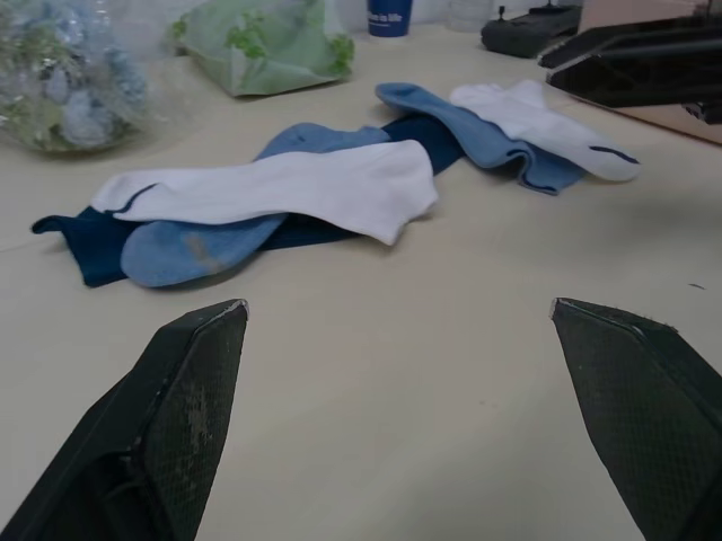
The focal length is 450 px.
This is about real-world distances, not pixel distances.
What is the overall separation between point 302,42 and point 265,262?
1.038 feet

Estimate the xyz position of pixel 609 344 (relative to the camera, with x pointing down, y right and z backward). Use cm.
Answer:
(1.3, 4.4, -7.8)

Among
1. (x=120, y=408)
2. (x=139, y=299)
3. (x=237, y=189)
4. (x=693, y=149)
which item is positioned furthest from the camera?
(x=693, y=149)

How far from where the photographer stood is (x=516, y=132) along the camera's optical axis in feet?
1.231

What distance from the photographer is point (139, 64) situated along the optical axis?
34.3cm

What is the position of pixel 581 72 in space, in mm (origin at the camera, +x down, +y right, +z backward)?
(-80, 90, -180)

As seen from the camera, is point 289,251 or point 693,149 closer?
point 289,251

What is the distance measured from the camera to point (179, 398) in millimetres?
65

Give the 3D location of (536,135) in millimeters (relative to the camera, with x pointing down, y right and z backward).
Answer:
(-108, 143, -362)

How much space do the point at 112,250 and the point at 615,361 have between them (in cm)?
25.4

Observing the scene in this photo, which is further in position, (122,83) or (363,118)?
(363,118)

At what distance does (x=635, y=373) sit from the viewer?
0.234ft

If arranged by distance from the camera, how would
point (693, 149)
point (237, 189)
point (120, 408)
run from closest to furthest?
point (120, 408)
point (237, 189)
point (693, 149)

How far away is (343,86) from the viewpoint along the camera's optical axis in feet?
1.607

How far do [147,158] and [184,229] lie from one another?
0.457ft

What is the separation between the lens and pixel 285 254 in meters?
0.259

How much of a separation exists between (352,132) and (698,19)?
9.13 inches

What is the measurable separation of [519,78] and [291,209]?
0.392 metres

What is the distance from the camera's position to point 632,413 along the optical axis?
0.073m

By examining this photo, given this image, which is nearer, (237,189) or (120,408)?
(120,408)

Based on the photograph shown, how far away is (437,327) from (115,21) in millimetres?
329

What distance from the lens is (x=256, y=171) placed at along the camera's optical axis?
11.74 inches

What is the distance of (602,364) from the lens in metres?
0.081
